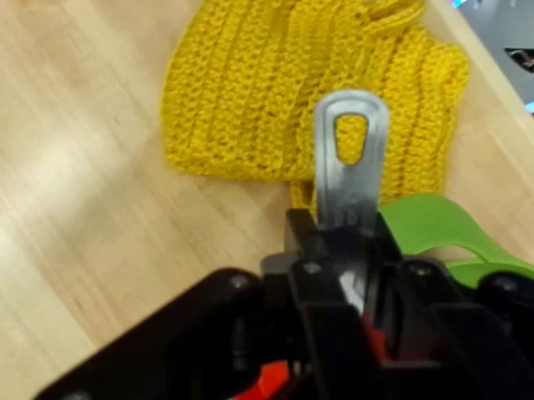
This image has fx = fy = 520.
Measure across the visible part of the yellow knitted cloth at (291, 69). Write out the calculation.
Real span: about 19.5 cm
Opposite edges: (183, 36), (454, 120)
Span in the image = sqrt((454 - 183)^2 + (120 - 36)^2) = 284 px
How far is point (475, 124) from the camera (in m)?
0.39
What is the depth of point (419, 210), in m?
0.28
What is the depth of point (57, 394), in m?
0.09
